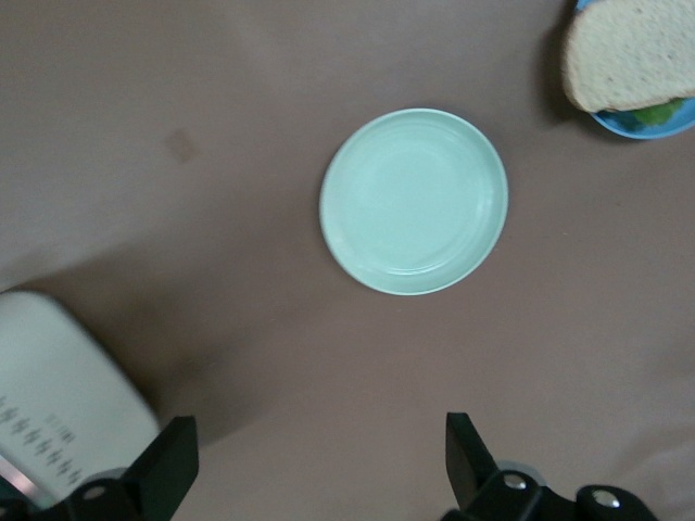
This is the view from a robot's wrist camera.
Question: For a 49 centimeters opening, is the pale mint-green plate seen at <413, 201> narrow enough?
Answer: Yes

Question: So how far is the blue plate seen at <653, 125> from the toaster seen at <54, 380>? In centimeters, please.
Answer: 65.7 centimeters

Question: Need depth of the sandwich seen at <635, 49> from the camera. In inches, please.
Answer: Close to 15.8 inches.

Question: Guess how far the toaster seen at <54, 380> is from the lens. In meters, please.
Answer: Roughly 0.398 meters.

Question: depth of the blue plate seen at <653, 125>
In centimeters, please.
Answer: That's 44.1 centimeters.

